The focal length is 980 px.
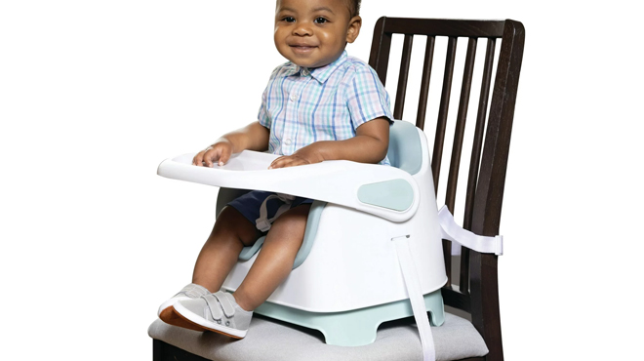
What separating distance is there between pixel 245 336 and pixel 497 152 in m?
0.72

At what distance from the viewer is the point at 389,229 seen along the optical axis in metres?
2.13

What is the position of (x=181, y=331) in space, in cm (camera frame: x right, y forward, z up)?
(-32, 223, -34)

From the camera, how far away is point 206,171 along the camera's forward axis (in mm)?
2018

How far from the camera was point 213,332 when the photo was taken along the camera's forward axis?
217 cm

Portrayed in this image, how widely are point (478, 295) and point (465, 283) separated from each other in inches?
2.9

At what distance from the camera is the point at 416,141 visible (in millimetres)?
2299

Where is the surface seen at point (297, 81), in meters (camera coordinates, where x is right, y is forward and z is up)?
(-0.06, 2.30, 0.23)

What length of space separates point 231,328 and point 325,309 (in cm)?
20

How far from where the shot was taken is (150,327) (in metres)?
2.31

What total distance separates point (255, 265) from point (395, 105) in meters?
0.73

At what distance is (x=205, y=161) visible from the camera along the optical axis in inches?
86.6

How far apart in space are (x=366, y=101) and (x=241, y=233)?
414 mm

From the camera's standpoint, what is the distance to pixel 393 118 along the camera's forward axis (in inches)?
97.0

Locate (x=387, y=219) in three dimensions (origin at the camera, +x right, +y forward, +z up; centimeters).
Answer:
(14, 212, -8)

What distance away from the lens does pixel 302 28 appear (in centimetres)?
220

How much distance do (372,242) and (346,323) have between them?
181 mm

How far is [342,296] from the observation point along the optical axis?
206 cm
